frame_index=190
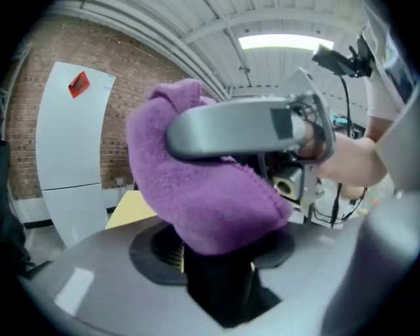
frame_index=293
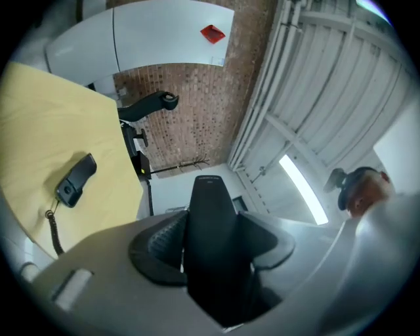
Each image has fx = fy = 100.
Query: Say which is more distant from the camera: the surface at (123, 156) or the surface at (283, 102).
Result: the surface at (283, 102)
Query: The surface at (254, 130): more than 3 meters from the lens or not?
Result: no
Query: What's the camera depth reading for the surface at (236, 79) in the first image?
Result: 1.89 meters
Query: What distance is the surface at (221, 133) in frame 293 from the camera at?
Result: 2.12 meters
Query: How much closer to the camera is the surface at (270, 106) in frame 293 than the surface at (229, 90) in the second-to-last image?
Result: 0.72 meters
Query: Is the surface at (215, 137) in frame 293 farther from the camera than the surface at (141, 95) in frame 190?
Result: yes
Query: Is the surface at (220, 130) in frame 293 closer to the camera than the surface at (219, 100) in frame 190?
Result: yes
